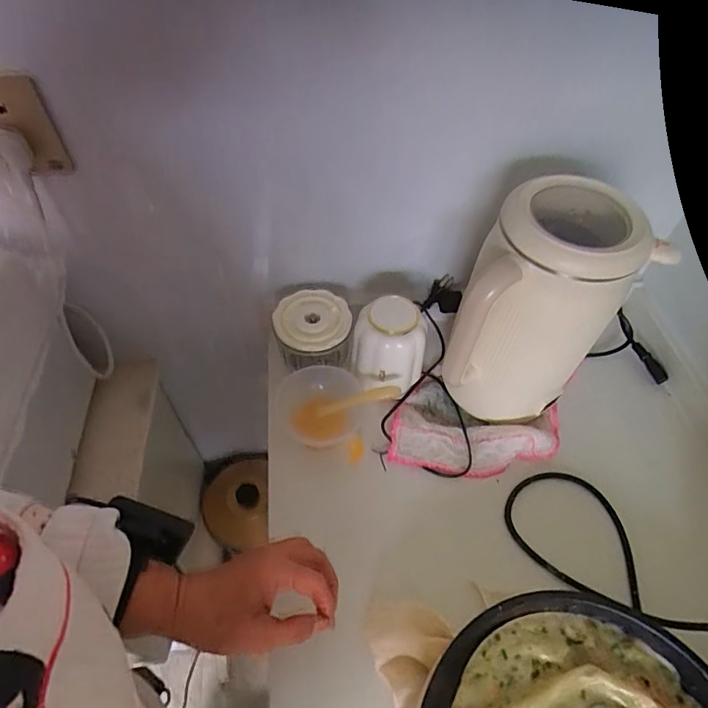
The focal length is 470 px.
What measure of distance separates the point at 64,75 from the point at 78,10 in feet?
0.38

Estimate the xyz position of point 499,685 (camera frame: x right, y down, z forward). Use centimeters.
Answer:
(12.2, 27.8, 39.6)

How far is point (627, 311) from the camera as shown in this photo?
2.193 ft

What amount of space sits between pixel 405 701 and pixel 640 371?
1.648 ft

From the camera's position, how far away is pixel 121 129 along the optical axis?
42.9 cm

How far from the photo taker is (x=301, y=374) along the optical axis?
584 millimetres

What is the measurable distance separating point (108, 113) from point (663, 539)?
72.9cm

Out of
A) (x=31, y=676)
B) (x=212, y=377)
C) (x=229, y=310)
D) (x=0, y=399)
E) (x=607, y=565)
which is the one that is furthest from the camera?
(x=212, y=377)

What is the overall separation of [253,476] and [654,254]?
2.494 feet

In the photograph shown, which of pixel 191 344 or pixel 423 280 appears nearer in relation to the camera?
pixel 423 280

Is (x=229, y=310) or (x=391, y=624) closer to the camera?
(x=391, y=624)

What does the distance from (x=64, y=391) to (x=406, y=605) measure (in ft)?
1.42

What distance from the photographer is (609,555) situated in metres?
0.49

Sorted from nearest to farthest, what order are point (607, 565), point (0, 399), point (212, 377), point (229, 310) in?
1. point (0, 399)
2. point (607, 565)
3. point (229, 310)
4. point (212, 377)

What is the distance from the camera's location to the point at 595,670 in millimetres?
398

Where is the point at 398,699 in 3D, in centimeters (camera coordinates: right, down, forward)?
(3.9, 30.6, 41.9)

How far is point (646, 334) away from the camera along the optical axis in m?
0.66

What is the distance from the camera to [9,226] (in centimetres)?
48.3

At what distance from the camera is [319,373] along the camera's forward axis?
0.58 meters

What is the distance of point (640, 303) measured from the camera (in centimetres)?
67.0

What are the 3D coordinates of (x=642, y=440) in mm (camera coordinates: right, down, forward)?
(380, 114, 624)

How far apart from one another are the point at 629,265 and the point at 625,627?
0.32 metres

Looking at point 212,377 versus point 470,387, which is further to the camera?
point 212,377
